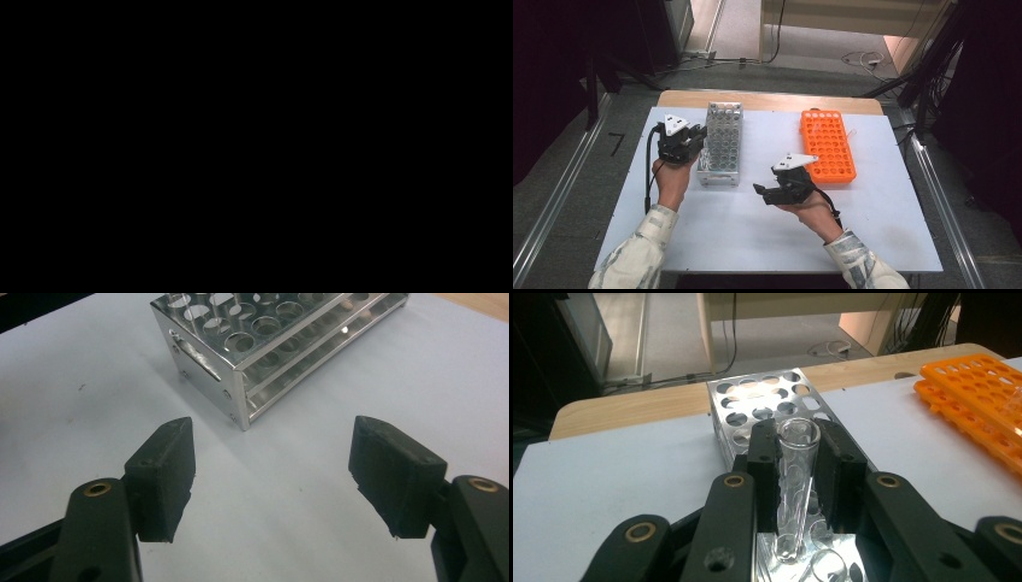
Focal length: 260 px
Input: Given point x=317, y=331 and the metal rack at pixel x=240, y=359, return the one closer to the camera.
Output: The metal rack at pixel x=240, y=359
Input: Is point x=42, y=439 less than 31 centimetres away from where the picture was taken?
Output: Yes
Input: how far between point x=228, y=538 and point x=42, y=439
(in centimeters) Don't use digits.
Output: Nineteen centimetres
